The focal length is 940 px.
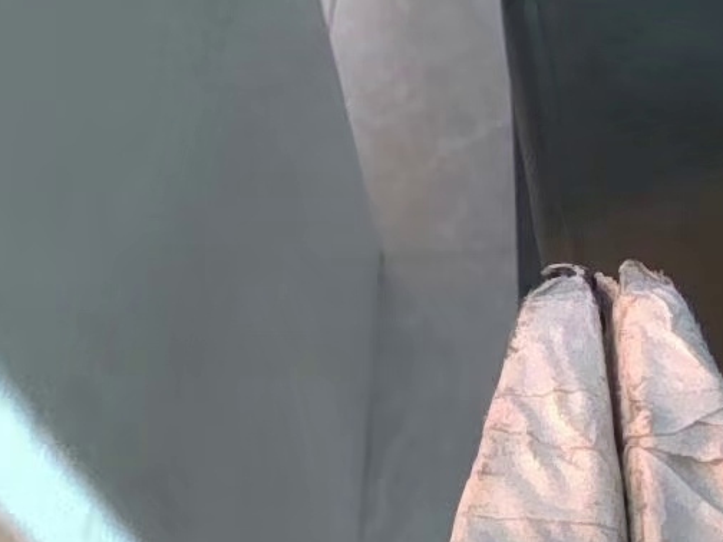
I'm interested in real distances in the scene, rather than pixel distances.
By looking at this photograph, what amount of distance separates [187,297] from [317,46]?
43.2cm

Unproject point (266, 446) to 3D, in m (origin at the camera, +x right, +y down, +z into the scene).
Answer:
(-0.060, 0.113, 0.609)

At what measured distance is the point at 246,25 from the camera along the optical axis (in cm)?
64.0

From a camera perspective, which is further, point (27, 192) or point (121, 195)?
point (121, 195)

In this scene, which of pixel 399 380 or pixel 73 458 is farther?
pixel 399 380

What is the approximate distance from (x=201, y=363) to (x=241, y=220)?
0.120 metres

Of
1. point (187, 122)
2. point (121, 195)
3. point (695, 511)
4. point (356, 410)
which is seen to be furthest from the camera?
point (356, 410)

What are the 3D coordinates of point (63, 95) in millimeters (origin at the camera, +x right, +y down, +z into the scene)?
(-108, -64, 373)

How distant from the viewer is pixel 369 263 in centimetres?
106.5

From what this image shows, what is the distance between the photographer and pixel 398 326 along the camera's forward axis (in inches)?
42.25

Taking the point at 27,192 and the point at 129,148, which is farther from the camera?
the point at 129,148

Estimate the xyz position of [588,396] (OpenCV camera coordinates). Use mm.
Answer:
(25, 14, 100)

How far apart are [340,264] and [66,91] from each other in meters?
0.531

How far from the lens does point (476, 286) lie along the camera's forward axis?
109.4 cm

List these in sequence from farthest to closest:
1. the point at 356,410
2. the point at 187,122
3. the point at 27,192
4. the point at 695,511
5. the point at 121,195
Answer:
the point at 356,410 > the point at 187,122 > the point at 121,195 > the point at 27,192 > the point at 695,511

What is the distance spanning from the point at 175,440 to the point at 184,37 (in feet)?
0.687

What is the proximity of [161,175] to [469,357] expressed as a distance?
61.3 centimetres

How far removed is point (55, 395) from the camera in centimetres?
34.5

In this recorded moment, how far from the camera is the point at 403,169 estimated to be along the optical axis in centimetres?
125.5

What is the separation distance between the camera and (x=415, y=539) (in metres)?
0.884

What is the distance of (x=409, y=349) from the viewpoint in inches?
41.23

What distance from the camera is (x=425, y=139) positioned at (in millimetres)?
1290

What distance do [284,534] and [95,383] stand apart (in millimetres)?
289
